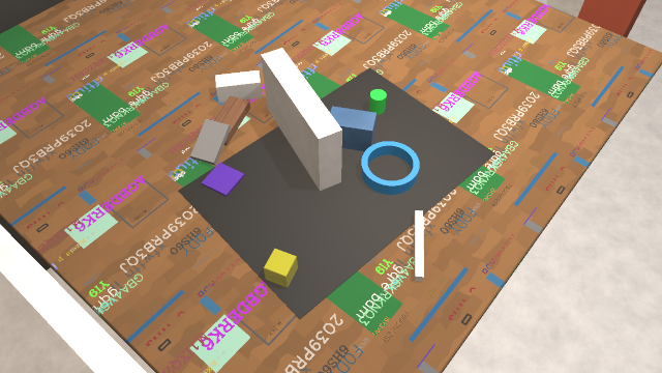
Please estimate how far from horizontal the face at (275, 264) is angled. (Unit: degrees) Roughly 1°
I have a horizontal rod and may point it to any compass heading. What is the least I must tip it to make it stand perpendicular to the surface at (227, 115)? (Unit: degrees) Roughly 90°
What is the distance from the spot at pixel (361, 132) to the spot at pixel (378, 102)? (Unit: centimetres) Roughly 10 cm
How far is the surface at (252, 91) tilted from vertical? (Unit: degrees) Roughly 0°
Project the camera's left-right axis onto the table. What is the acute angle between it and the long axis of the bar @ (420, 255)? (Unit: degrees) Roughly 85°
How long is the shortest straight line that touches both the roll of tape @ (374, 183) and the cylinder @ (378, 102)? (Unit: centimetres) Roughly 9 cm
